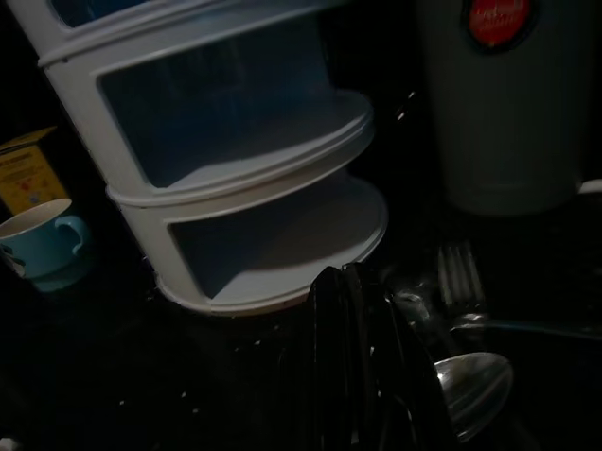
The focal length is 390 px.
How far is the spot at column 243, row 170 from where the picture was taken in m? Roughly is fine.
Somewhere near 0.25 m.

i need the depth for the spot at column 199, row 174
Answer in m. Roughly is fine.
It's 0.27 m away.

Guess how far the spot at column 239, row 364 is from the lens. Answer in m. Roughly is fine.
It's 0.26 m away.

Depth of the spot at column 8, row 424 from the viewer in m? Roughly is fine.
Roughly 0.27 m.

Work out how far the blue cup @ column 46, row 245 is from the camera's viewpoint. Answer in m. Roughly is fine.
That's 0.39 m.

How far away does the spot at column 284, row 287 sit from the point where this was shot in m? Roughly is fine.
Looks like 0.30 m.

